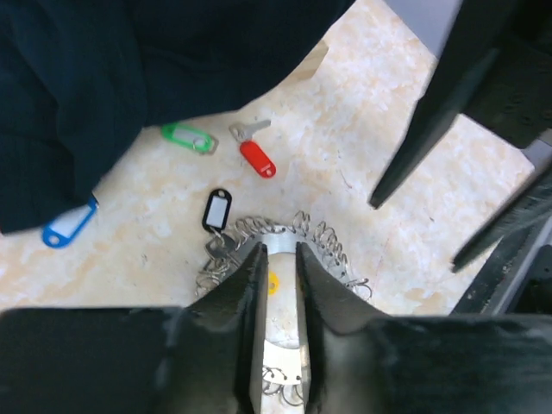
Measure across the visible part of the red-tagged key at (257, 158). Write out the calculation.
Physical size ≈ 4.8 cm
Edge pixels: (243, 142), (272, 176)
Size in the image = √((272 - 243)² + (176 - 142)²) = 45 px
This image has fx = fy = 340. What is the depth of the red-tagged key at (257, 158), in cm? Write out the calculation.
Depth = focal length · physical size / size in the image = 340 · 4.8 / 45 = 36.3 cm
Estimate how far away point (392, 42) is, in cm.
56.1
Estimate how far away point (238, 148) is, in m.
0.357
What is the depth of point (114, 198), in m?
0.289
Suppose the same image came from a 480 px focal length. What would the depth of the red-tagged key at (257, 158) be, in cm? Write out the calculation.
Depth = focal length · physical size / size in the image = 480 · 4.8 / 45 = 51.2 cm
